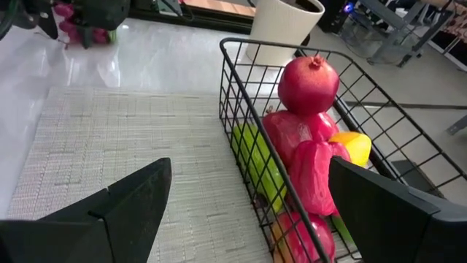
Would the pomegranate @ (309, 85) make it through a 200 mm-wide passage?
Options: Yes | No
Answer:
Yes
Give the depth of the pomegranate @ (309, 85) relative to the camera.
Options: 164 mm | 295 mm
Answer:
295 mm
